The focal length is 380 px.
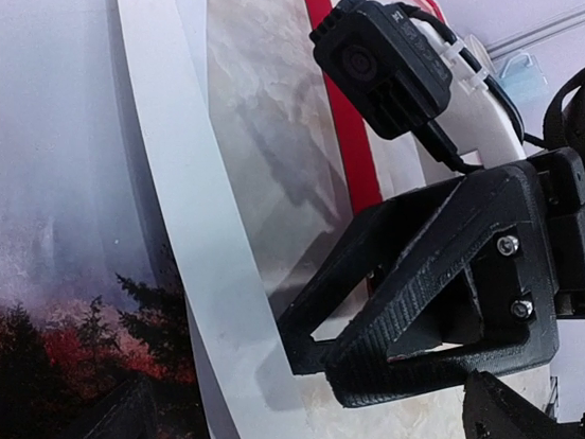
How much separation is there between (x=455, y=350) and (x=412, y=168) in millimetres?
180

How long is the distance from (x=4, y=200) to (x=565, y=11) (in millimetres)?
946

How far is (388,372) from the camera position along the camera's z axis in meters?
0.086

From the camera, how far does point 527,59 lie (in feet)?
1.830

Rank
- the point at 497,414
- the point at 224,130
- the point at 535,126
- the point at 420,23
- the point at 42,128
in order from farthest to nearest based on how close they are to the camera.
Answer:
the point at 535,126 → the point at 224,130 → the point at 420,23 → the point at 42,128 → the point at 497,414

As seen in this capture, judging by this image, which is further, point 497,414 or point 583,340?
point 583,340

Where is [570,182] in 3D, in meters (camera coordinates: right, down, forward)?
(0.090, -0.012, 0.097)

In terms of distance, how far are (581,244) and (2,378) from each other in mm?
173

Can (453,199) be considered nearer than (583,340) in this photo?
Yes

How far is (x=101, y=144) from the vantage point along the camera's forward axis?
0.111m

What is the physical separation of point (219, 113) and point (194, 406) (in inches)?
4.57

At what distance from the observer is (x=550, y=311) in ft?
0.315

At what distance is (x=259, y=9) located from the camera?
19.5cm

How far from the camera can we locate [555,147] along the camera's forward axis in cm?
15.3

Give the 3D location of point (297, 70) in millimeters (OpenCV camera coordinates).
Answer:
(2, -86, 205)

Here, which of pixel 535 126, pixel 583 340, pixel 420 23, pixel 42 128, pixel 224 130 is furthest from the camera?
pixel 535 126

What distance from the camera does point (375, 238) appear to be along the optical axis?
0.489ft

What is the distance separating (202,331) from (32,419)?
59mm

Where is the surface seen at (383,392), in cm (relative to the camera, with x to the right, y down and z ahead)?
(2.3, 4.4, 8.6)

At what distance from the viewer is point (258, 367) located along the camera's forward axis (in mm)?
114

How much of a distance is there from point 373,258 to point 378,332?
0.065 metres

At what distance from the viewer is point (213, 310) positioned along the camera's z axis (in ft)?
0.366

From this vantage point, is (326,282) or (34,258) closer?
(34,258)
